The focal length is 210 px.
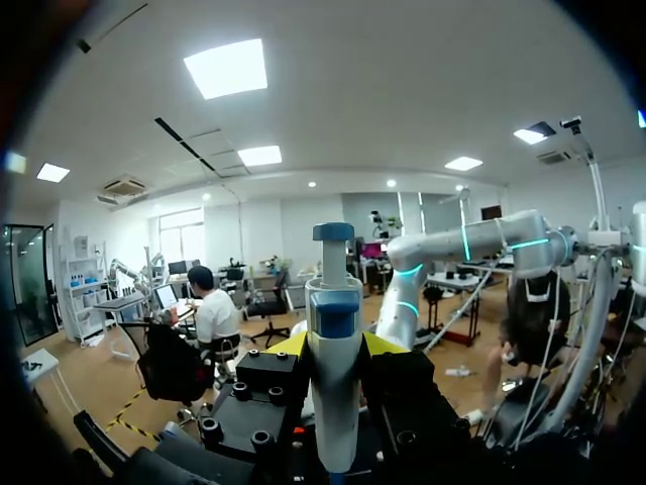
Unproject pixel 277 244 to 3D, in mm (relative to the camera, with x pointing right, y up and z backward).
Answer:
(-1351, 217, -5062)

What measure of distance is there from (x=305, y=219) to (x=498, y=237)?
4941 millimetres

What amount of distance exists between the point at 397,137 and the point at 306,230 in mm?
3198

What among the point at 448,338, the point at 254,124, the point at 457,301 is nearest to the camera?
the point at 254,124

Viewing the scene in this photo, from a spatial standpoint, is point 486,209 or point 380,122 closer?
point 380,122

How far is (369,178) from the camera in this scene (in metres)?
4.221

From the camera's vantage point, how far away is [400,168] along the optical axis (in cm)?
392.9

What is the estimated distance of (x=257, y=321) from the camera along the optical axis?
3435mm

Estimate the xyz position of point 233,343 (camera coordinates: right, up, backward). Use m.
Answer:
(-0.858, -0.777, -1.595)

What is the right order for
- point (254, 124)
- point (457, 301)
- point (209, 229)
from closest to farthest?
1. point (254, 124)
2. point (457, 301)
3. point (209, 229)

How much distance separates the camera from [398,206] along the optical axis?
567.8 cm

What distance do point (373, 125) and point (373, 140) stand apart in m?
0.451

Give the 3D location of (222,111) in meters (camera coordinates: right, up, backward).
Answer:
(-1.087, 1.391, -1.562)

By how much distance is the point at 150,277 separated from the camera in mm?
2100

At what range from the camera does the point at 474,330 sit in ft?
6.627

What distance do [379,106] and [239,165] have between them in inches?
90.61

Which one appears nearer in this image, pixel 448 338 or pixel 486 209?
pixel 448 338

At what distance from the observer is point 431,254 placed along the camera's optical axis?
1.927 feet

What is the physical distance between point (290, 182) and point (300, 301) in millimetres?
2861

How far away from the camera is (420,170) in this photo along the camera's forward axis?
4020 mm

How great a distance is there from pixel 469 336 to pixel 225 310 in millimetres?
2509

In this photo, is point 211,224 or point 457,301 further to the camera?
point 211,224

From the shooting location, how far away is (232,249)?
488.0 centimetres
